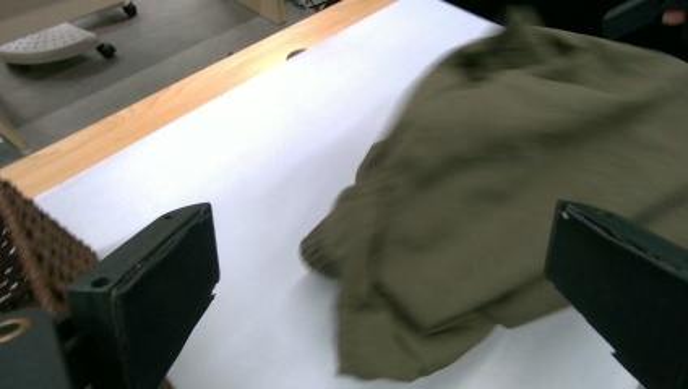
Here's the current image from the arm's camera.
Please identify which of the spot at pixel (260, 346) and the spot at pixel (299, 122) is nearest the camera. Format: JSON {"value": "spot at pixel (260, 346)"}
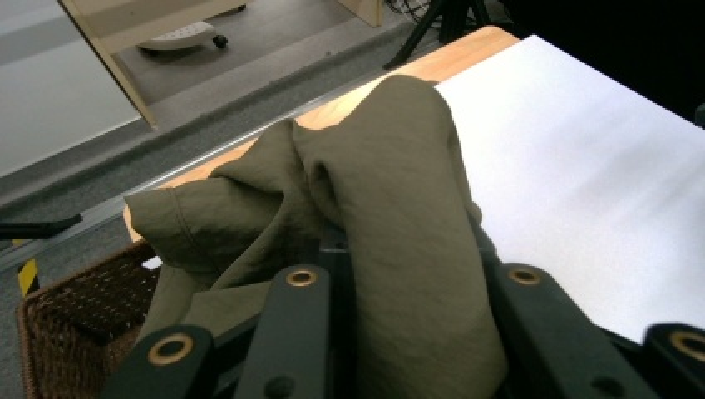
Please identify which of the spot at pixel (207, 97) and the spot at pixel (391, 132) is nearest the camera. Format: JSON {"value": "spot at pixel (391, 132)"}
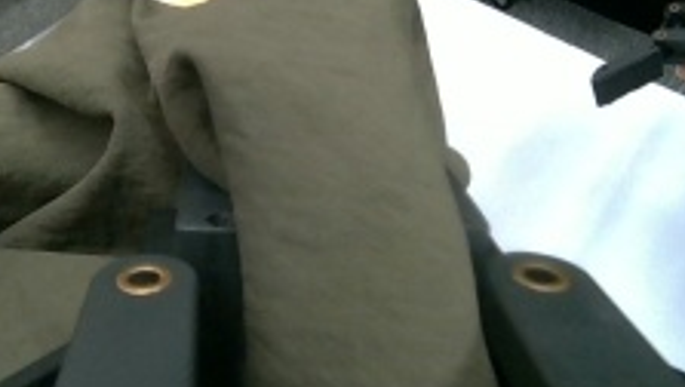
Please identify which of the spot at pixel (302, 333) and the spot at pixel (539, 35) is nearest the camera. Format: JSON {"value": "spot at pixel (302, 333)"}
